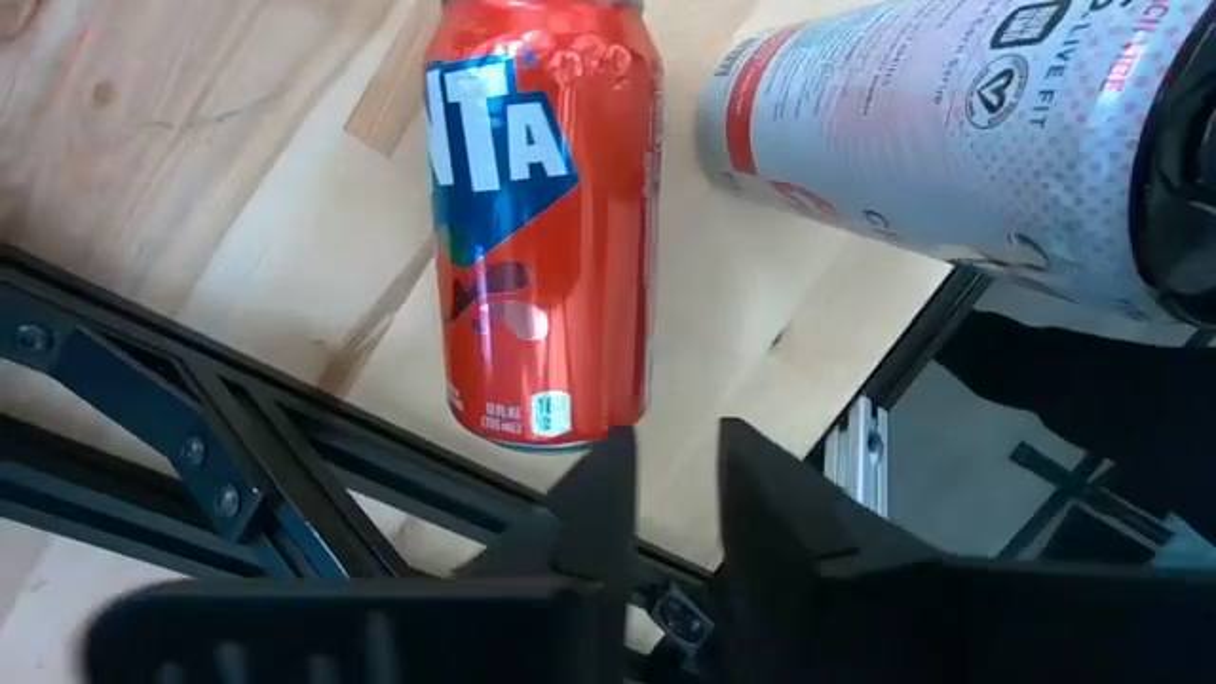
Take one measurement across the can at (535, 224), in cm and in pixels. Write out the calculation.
Physical size ≈ 5.8 cm
Edge pixels: (436, 224), (654, 224)
Size in pixels = 654 − 436 = 218 px
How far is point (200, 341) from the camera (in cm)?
20.0
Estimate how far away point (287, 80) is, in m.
0.184
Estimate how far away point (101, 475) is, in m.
0.195
